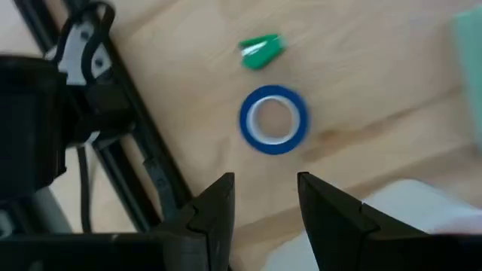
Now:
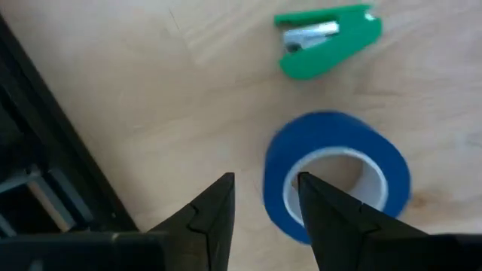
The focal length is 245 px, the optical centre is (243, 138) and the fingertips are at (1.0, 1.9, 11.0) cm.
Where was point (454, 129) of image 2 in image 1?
[337, 89]
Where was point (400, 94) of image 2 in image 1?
[305, 74]
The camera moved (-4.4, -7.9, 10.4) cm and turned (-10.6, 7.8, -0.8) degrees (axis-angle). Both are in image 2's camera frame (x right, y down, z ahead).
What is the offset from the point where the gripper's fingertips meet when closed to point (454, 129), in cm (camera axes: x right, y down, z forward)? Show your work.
Same point in image 1: (337, 89)
Lens distortion: small
Corrected for the turn = (337, 89) rotated by (10.6, -7.8, 0.8) degrees = (305, 44)
Parallax in x = 305 − 454 = -149 px
Pixels from centre = 305 − 243 = 62 px
Depth = (focal length × move right − pixels from centre × move ahead) / parallax = (245 × (-4.4) − 62 × 10.4) / (-149) = (-1078 − 644.8) / (-149) = -1722.8 / (-149) = 11.6 cm
Right of the camera ≈ 10.2 cm
Down from the camera ≈ -0.4 cm
From the fingertips = (right, down, depth) − fingertips = (10.2, -0.4, 11.6) − (1.0, 1.9, 11.0) = (9.2, -2.3, 0.6) cm
Between the fingers? no
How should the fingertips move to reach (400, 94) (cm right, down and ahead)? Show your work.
Same point in image 1: (305, 74)
Lens distortion: small
Corrected for the turn = (305, 74) rotated by (10.6, -7.8, 0.8) degrees = (275, 26)
Parallax in x = 275 − 400 = -125 px
Pixels from centre = 275 − 243 = 32 px
Depth = (focal length × move right − pixels from centre × move ahead) / parallax = (245 × (-4.4) − 32 × 10.4) / (-125) = (-1078 − 332.8) / (-125) = -1410.8 / (-125) = 11.3 cm
Right of the camera = (x − centre x) × depth / focal length = (400 − 243) × 11.3 / 245 = 7.2 cm
Down from the camera = (y − centre y) × depth / focal length = (94 − 138) × 11.3 / 245 = -2.0 cm
From the fingertips = (right, down, depth) − fingertips = (7.2, -2.0, 11.3) − (1.0, 1.9, 11.0) = (6.2, -3.9, 0.3) cm
Between the fingers? no
